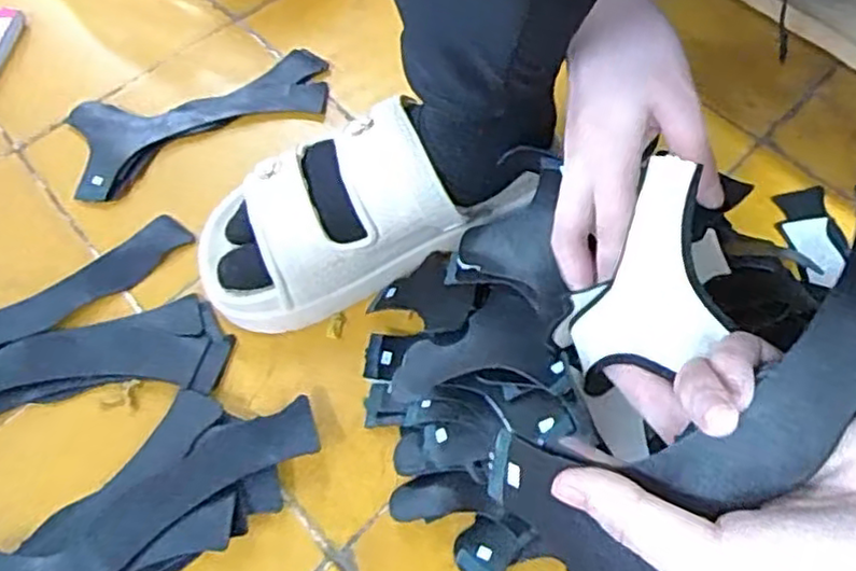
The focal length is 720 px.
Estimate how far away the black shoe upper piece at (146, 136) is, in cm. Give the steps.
Opposite edges: (88, 154), (329, 93)
Actual span ≈ 19.7 cm
Span in pixels = √((329 − 88)² + (154 − 93)²) = 249 px
Distance from the camera = focal length × actual span ÷ span in pixels = 720 × 19.7 ÷ 249 = 57.0 cm
